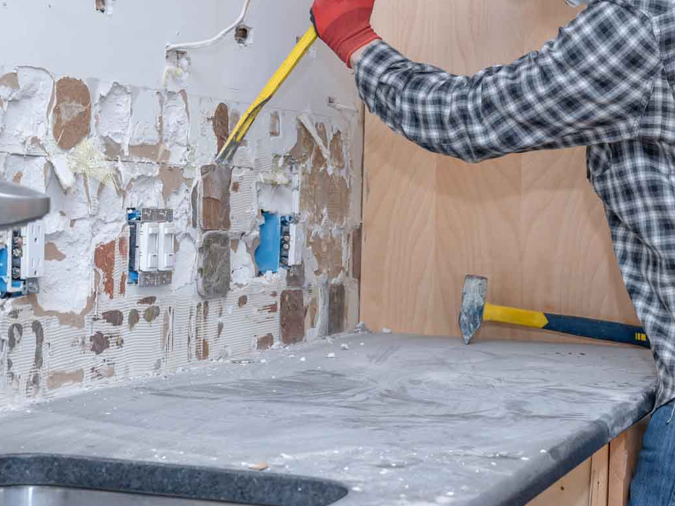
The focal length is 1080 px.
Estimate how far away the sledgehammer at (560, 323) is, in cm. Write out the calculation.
Edge pixels: (458, 323), (641, 328)
True size parallel to the image plane ~ 36.9 cm
Size in the image = sqrt((641 - 458)**2 + (328 - 323)**2) = 183 px
Distance from the camera = focal length * true size / size in the image = 1080 * 36.9 / 183 = 217.8 cm
